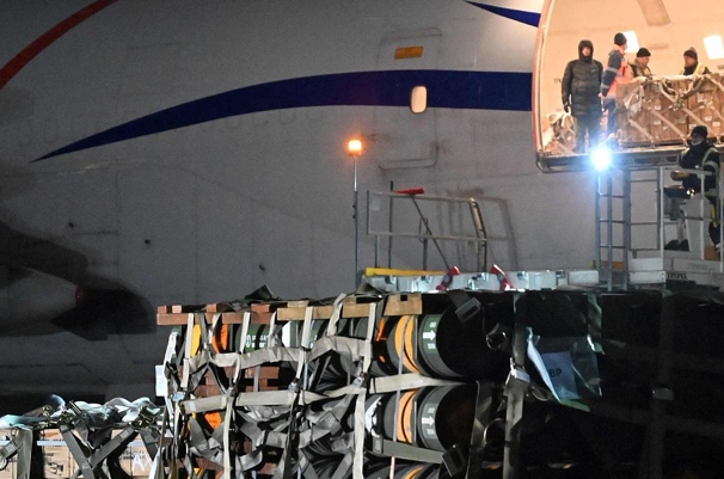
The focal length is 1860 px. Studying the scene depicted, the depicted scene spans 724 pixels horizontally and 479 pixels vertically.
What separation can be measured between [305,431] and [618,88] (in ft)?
36.1

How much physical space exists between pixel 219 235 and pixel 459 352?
12.4m

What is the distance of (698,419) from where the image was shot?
5479mm

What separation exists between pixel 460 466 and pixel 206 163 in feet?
41.2

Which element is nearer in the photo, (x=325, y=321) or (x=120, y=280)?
(x=325, y=321)

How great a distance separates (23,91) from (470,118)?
5265 millimetres

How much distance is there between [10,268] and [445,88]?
5235 millimetres

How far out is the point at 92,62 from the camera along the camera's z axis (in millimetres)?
18422

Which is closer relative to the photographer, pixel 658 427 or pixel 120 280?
pixel 658 427

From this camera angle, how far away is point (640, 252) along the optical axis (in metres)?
15.0

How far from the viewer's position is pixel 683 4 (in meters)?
17.8

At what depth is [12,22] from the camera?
63.6 ft

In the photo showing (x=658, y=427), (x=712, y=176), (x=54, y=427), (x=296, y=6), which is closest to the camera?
(x=658, y=427)

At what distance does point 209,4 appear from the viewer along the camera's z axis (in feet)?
58.7

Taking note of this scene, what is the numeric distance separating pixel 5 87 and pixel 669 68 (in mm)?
6657

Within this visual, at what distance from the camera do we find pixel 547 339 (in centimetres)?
534

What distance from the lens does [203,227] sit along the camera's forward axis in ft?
57.8

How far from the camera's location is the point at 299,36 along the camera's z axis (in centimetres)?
1708

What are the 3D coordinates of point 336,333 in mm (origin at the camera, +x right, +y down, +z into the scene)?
(-80, 293, 5789)

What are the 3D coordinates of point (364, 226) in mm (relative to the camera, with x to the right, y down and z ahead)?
(28, -116, 16563)

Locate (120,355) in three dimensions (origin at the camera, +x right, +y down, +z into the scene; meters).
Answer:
(-2.46, 1.18, 19.10)

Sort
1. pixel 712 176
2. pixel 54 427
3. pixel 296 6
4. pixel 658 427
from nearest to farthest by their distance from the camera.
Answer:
pixel 658 427 < pixel 54 427 < pixel 712 176 < pixel 296 6

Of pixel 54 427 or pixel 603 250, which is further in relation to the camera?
pixel 603 250
